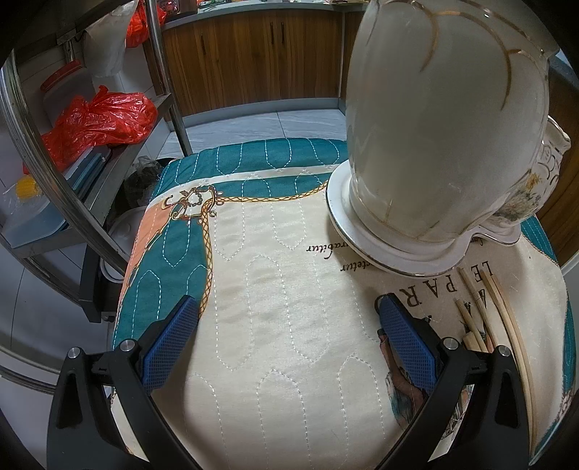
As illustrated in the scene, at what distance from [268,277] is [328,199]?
0.186ft

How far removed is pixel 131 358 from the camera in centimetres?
5.7

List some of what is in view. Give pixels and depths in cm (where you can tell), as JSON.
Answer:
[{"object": "metal rack", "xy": [55, 186]}, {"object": "tall white ceramic holder", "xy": [445, 119], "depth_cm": 4.5}, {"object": "quilted cloth", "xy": [290, 297], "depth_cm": 11.6}]

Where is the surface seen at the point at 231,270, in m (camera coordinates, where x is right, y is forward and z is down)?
(-0.032, 0.125, 0.019)

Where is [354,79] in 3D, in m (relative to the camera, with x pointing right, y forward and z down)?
(0.026, 0.068, -0.061)

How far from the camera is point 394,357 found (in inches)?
3.71

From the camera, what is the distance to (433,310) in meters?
0.107

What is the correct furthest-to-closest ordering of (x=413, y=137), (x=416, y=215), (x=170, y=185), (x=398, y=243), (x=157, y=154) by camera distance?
(x=157, y=154) → (x=170, y=185) → (x=398, y=243) → (x=416, y=215) → (x=413, y=137)

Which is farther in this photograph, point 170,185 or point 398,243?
point 170,185

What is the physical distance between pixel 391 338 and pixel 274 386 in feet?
0.198

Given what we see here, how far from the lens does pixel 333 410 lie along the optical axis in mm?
81

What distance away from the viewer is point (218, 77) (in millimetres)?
1063

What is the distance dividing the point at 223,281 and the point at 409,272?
0.100 meters

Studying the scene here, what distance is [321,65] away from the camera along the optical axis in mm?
1094

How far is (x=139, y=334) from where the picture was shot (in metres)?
0.101

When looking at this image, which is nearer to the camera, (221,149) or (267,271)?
(267,271)

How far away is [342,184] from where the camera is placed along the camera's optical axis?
132 mm

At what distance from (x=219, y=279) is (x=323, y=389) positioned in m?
0.082
